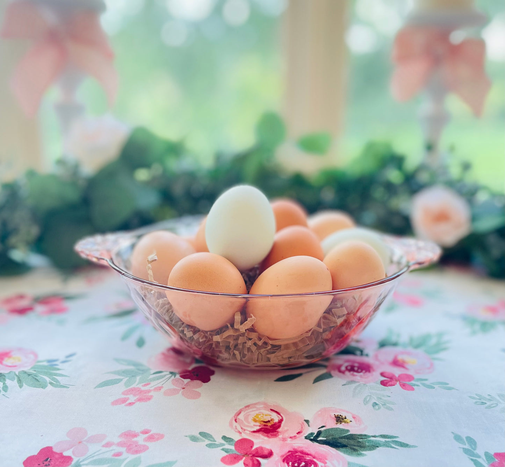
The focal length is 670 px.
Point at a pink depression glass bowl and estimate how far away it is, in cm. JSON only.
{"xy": [242, 330], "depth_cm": 41.6}
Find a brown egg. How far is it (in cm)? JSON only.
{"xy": [289, 308], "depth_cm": 40.8}
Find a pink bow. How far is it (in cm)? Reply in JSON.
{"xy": [443, 56], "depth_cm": 74.0}
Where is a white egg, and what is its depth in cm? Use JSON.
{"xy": [241, 226], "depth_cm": 45.7}
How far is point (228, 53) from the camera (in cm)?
96.2
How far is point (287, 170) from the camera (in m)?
0.75
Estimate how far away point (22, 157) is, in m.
0.86
